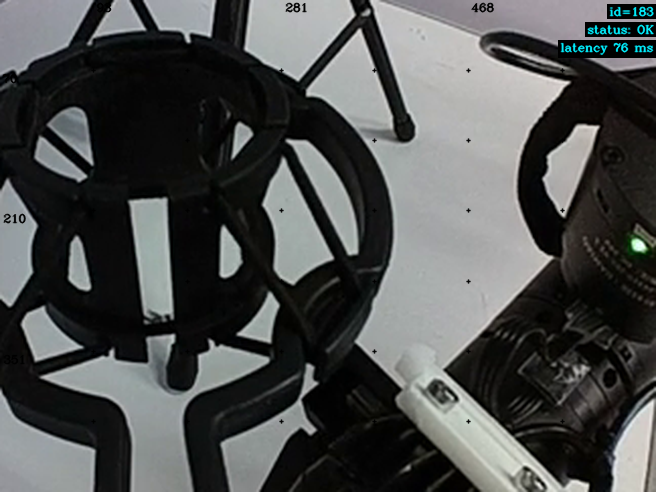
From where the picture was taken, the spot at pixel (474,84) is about 686 mm away.
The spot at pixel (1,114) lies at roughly 120 mm from the camera.
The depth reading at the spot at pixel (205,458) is 96 mm.
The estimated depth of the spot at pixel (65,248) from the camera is 119 mm.
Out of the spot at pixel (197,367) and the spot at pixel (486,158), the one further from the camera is the spot at pixel (486,158).
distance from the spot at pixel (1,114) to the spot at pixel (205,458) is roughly 76 mm
